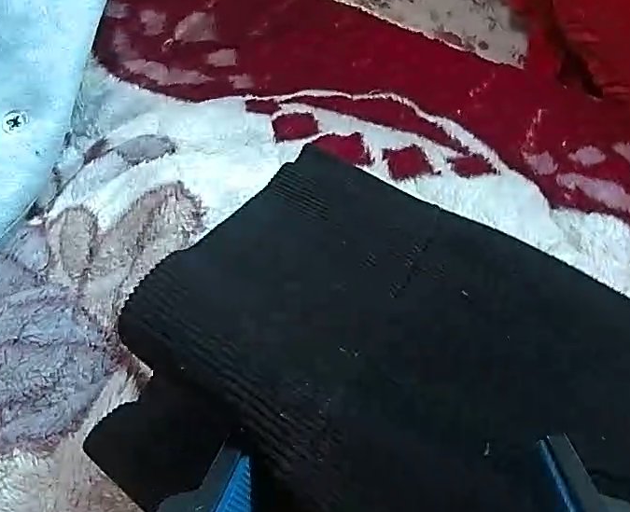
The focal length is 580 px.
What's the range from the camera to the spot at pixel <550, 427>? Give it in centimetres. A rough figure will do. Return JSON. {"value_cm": 13}
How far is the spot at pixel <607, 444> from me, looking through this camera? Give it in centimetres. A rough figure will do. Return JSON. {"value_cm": 12}
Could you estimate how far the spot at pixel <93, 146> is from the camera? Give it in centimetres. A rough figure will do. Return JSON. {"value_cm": 27}
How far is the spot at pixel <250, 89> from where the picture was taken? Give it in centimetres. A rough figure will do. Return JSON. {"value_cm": 30}
